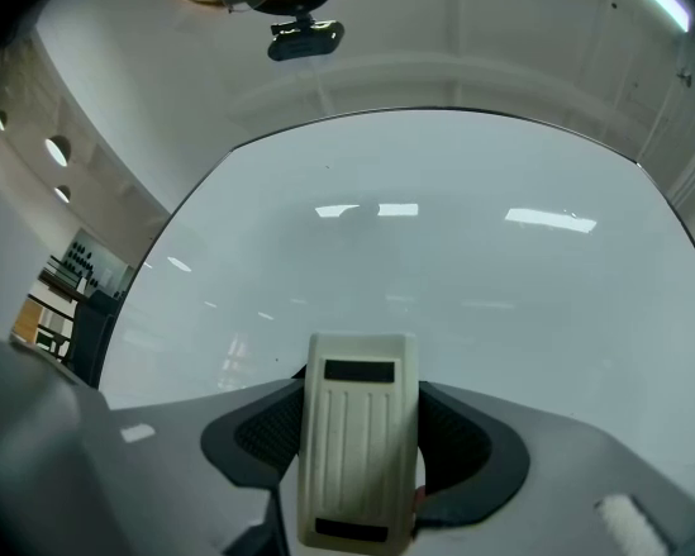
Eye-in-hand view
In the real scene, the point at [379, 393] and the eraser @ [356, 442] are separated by 3 centimetres, point to point.
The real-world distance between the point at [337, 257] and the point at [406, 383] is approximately 12 centimetres.
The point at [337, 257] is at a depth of 17 centimetres.
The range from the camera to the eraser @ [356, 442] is 7 centimetres.
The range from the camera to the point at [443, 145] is 23 centimetres.
